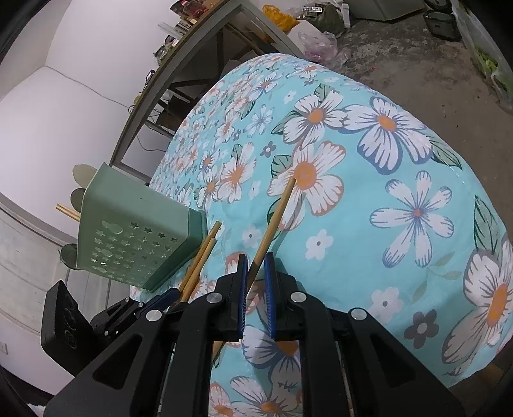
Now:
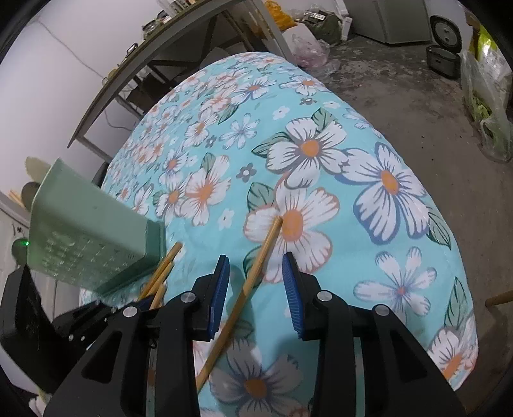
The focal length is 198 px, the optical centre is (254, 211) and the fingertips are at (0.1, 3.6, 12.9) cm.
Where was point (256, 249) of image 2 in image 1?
[277, 202]
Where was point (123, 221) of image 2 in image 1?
[167, 208]
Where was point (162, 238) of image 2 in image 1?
[203, 223]
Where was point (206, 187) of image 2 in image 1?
[237, 171]
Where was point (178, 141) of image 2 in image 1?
[210, 143]
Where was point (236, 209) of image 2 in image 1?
[262, 179]
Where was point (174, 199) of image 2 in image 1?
[211, 188]
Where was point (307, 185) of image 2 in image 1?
[314, 141]
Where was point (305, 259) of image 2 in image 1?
[319, 200]
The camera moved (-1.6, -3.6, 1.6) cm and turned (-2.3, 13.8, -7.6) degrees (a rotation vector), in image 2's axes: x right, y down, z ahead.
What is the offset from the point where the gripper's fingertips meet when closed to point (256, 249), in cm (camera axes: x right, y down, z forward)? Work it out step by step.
Same point in image 1: (277, 202)
Lens distortion: small
Without the rotation = (277, 202) rotated by (2.3, -13.8, 7.6) degrees = (231, 194)
Parallax in y = 194 - 249 = -55 px
Pixels from centre = 194 - 211 = -17 px
Depth = (focal length * move down - pixels from centre * move ahead) / parallax = (198 * (-3.6) - (-17) * 1.6) / (-55) = (-712.8 - (-27.2)) / (-55) = -685.6 / (-55) = 12.5 cm
Right of the camera = (x - centre x) * depth / focal length = (256 - 254) * 12.5 / 198 = 0.1 cm
Down from the camera = (y - centre y) * depth / focal length = (249 - 211) * 12.5 / 198 = 2.4 cm
From the fingertips = (right, down, depth) - fingertips = (0.1, 2.4, 12.5) - (0.1, 3.6, 12.9) = (0.0, -1.2, -0.4) cm
Between the fingers? maybe
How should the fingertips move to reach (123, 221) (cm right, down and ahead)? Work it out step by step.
Same point in image 1: (167, 208)
Lens distortion: too large to triangulate
Depth by eye ≈ 16.2 cm
Right of the camera ≈ -12.7 cm
Down from the camera ≈ 0.9 cm
From the fingertips = (right, down, depth) - fingertips = (-12.7, 0.9, 16.2) - (0.1, 3.6, 12.9) = (-12.8, -2.7, 3.3) cm
Between the fingers? no
